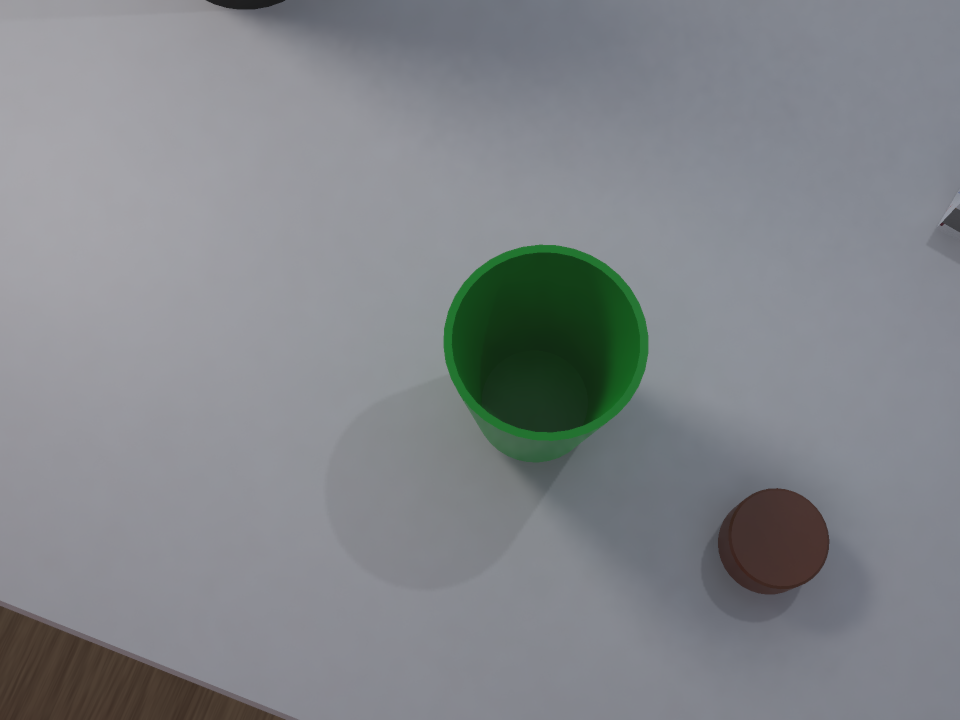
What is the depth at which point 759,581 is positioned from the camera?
47.4 cm

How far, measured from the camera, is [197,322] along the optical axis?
1.733ft

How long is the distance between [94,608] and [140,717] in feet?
3.145

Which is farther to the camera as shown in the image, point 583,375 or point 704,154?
point 704,154

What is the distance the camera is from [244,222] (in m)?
0.541

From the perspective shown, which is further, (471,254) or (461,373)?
(471,254)

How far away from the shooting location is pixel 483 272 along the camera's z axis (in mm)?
438

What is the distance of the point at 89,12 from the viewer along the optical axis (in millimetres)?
571

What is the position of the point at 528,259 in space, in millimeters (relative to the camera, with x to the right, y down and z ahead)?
(18, -37, 444)

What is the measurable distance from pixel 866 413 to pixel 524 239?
165mm

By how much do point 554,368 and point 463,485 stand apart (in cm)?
6.3

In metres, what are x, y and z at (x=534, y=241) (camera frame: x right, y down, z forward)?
(0.024, -0.053, 0.539)

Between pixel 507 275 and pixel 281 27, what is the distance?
200 mm

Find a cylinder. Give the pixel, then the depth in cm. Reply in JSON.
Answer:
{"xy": [773, 541], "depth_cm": 47.8}

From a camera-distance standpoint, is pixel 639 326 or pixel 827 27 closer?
pixel 639 326

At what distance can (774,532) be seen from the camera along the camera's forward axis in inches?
18.86

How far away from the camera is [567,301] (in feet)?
1.550

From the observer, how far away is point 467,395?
0.425m
